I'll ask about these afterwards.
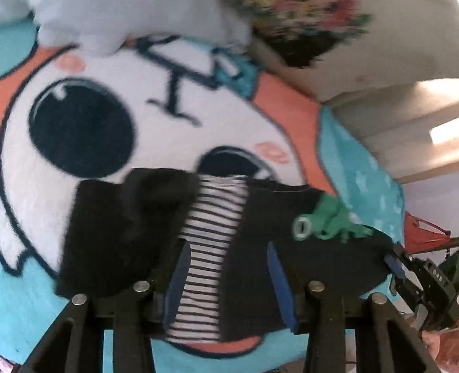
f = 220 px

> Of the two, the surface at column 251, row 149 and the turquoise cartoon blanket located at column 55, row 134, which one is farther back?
the surface at column 251, row 149
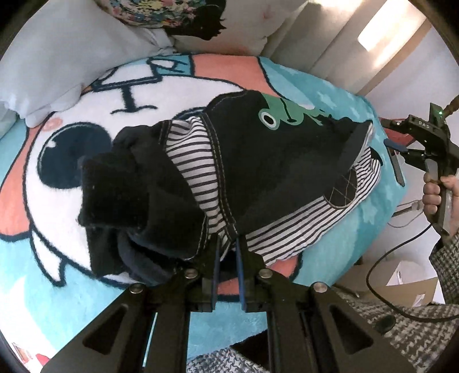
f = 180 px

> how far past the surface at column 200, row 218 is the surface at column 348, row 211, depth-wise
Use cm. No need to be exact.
9 cm
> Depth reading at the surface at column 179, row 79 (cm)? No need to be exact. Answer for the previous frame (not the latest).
20 cm
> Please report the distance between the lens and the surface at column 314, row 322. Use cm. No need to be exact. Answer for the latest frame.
5 cm
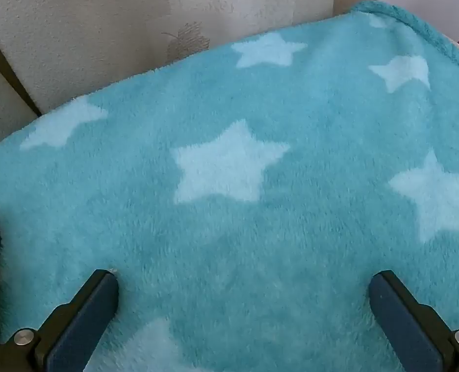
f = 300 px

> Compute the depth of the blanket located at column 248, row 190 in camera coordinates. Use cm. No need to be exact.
12 cm
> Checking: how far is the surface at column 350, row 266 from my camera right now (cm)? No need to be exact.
10 cm
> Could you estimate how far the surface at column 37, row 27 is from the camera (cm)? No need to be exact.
17 cm
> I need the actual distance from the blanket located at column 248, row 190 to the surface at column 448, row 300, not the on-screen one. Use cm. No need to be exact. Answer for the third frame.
9 cm
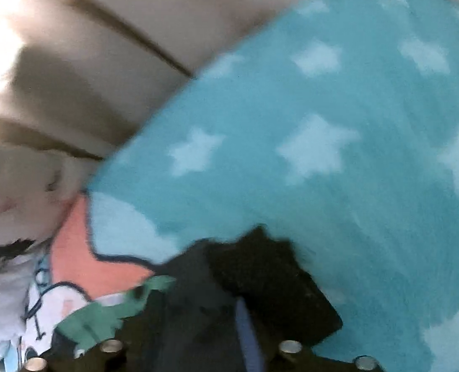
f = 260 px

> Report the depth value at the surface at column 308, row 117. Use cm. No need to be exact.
20 cm
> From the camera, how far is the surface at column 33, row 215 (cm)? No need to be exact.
28 cm
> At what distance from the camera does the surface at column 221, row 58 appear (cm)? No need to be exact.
29 cm
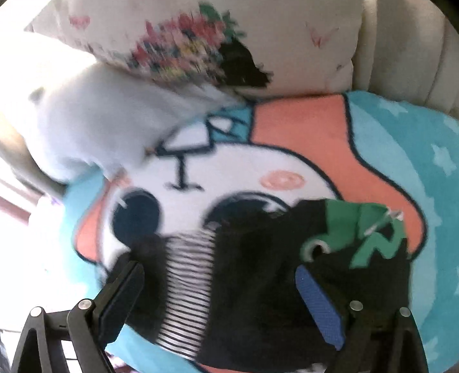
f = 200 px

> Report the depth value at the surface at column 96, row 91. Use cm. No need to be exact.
20 cm
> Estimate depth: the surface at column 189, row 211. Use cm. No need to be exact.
22 cm
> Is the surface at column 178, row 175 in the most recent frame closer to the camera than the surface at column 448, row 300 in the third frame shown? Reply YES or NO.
NO
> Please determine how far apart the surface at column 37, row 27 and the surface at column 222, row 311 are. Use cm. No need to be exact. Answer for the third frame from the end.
23 cm
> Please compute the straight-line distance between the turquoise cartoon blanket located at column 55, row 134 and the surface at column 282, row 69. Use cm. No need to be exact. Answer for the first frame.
27 cm
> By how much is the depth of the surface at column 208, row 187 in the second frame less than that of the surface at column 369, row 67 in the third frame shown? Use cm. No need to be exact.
5 cm
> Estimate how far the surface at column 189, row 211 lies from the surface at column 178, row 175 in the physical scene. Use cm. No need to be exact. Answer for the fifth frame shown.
6 cm
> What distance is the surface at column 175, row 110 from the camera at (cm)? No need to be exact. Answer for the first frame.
19 cm
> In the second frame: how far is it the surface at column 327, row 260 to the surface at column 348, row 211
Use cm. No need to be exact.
8 cm
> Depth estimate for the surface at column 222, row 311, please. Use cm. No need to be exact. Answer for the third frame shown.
9 cm
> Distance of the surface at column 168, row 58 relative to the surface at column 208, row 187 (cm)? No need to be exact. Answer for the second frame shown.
24 cm
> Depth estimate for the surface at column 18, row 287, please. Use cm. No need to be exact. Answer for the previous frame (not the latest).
32 cm
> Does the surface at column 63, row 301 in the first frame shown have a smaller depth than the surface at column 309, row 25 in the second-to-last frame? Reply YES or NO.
YES
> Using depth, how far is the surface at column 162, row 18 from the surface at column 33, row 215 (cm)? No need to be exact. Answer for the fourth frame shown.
31 cm
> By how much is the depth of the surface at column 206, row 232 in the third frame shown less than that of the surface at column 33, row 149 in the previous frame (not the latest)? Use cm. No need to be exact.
14 cm
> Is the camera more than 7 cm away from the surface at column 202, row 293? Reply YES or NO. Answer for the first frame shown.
YES
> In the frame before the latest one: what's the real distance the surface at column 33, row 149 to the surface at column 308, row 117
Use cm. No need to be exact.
31 cm
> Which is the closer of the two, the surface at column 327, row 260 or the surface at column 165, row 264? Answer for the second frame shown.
the surface at column 165, row 264
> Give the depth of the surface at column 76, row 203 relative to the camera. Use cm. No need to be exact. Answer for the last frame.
30 cm
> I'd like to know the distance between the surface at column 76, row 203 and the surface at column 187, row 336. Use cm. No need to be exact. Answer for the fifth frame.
33 cm
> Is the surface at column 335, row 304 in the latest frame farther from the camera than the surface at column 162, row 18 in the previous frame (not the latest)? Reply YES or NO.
NO
